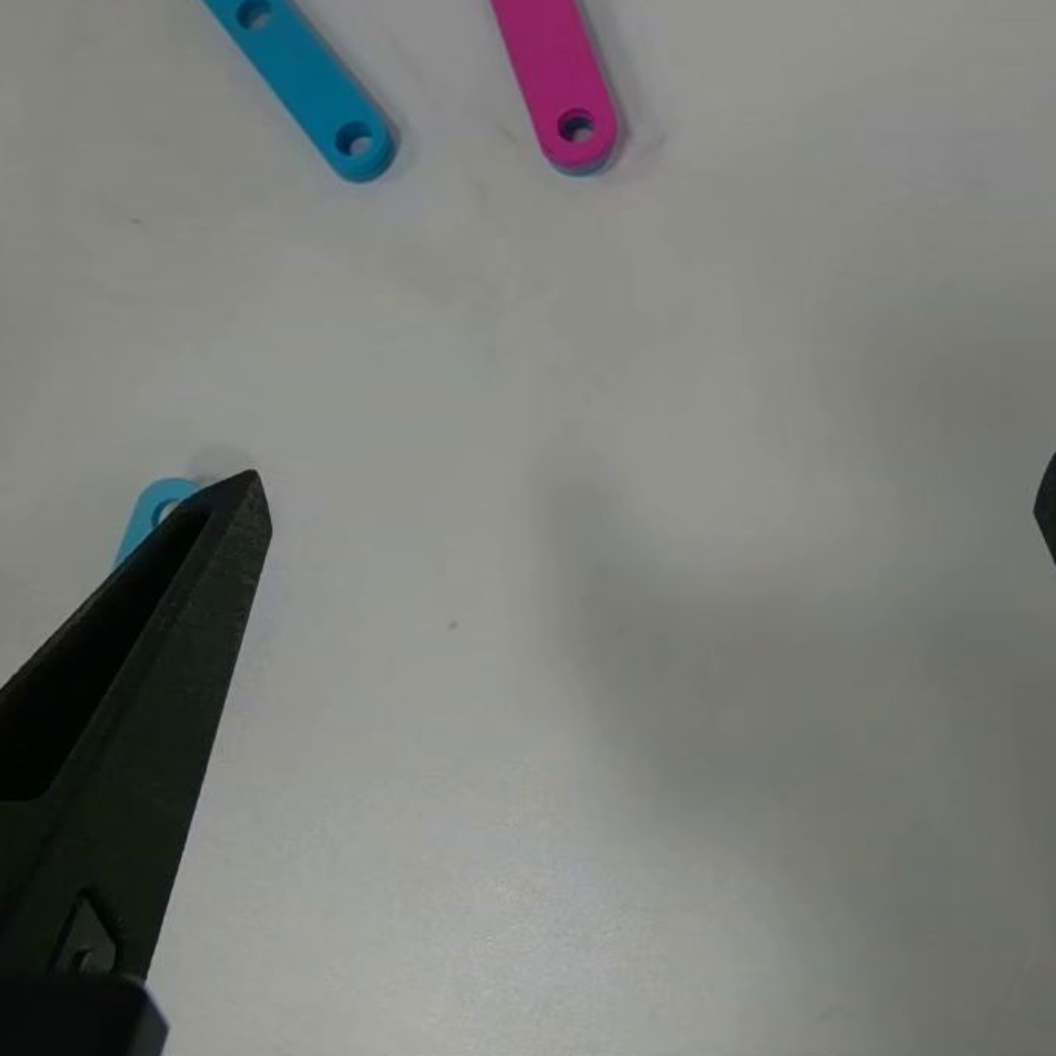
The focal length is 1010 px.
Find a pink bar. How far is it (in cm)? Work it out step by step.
Pixel: (551, 57)
Opposite edges: (515, 77), (593, 49)
Size in pixels = √((593 - 515)² + (77 - 49)²) = 83 px
Physical size ≈ 2.0 cm
Distance from the camera = focal length × physical size / size in pixels = 1010 × 2.0 / 83 = 24.3 cm
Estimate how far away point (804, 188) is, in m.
0.244
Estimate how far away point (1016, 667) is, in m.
0.216
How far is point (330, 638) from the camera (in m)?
0.238
